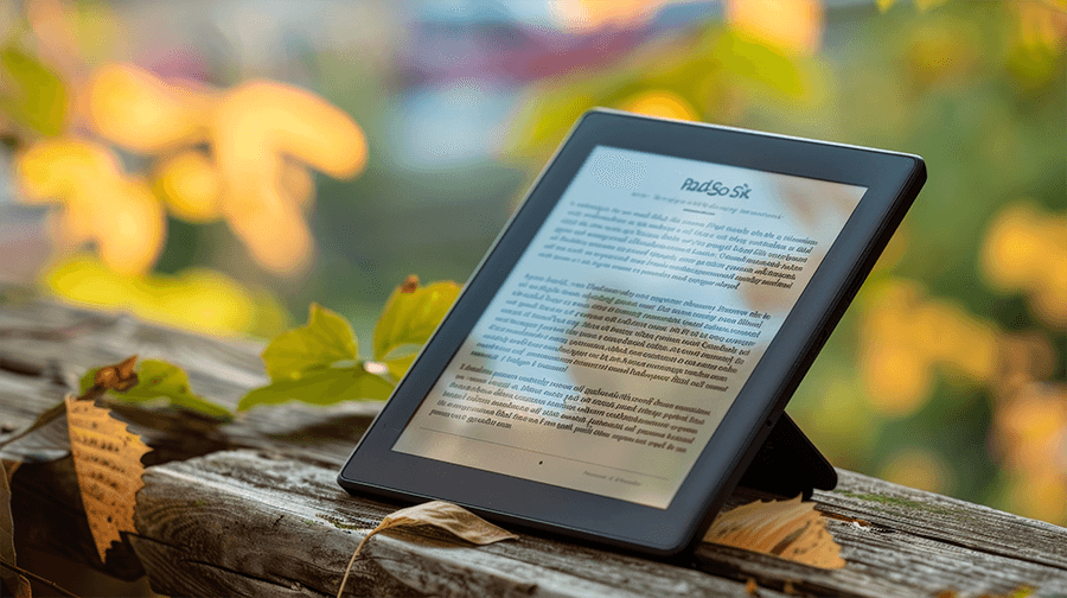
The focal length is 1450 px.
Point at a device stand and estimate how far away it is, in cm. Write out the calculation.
Pixel: (788, 464)
Opposite edges: (753, 458), (836, 471)
Size in pixels = √((836 − 753)² + (471 − 458)²) = 84 px
Real size ≈ 2.8 cm
Depth = focal length × real size / size in pixels = 1450 × 2.8 / 84 = 48.3 cm
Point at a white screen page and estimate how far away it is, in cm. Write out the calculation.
Pixel: (631, 324)
Opposite edges: (457, 463), (805, 178)
Size in pixels = √((805 − 457)² + (463 − 178)²) = 450 px
Real size ≈ 14.5 cm
Depth = focal length × real size / size in pixels = 1450 × 14.5 / 450 = 46.7 cm
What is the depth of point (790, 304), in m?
0.450
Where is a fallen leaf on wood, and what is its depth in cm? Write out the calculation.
Pixel: (104, 470)
Opposite edges: (91, 401), (117, 540)
Size in pixels = √((117 − 91)² + (540 − 401)²) = 141 px
Real size ≈ 4.9 cm
Depth = focal length × real size / size in pixels = 1450 × 4.9 / 141 = 50.4 cm
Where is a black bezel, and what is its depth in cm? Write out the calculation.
Pixel: (751, 399)
Opposite edges: (404, 498), (917, 157)
Size in pixels = √((917 − 404)² + (498 − 157)²) = 616 px
Real size ≈ 19.3 cm
Depth = focal length × real size / size in pixels = 1450 × 19.3 / 616 = 45.4 cm
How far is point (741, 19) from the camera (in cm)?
74.6
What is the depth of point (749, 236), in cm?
46.9
